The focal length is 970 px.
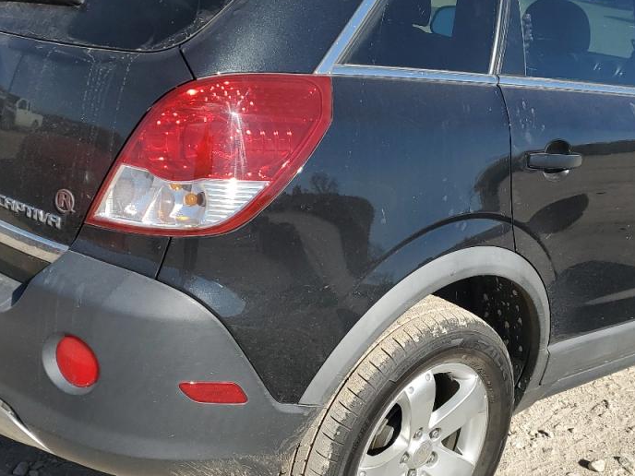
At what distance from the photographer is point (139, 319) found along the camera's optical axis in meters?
2.11

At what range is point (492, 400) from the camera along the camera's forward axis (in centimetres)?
281

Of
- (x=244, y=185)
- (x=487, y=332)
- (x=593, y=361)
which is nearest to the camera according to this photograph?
(x=244, y=185)

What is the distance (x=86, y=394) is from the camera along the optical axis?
220 centimetres

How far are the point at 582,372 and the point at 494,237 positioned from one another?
0.87 metres

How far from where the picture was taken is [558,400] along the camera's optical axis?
399cm

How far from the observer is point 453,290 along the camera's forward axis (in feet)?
9.19

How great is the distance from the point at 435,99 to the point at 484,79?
23 cm

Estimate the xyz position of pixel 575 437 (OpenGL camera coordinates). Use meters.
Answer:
(0.99, -0.77, -3.69)

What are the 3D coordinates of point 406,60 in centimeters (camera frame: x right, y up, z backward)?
(23, 45, -245)

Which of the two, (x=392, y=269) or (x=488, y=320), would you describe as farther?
(x=488, y=320)

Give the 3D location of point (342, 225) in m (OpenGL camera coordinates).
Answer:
(0.06, 0.03, -2.23)

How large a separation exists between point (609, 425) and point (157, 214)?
242 centimetres

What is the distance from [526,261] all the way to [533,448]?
3.77 ft

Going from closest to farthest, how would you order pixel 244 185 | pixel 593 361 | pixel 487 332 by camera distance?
pixel 244 185 < pixel 487 332 < pixel 593 361

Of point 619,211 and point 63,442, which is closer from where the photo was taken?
point 63,442

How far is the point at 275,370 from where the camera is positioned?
223 centimetres

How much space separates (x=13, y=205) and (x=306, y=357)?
0.77 metres

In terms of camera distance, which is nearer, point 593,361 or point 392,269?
point 392,269

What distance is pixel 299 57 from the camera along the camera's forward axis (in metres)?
2.22

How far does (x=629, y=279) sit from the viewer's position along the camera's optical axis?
315 cm

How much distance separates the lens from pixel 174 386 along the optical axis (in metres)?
2.17

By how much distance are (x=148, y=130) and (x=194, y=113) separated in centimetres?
11
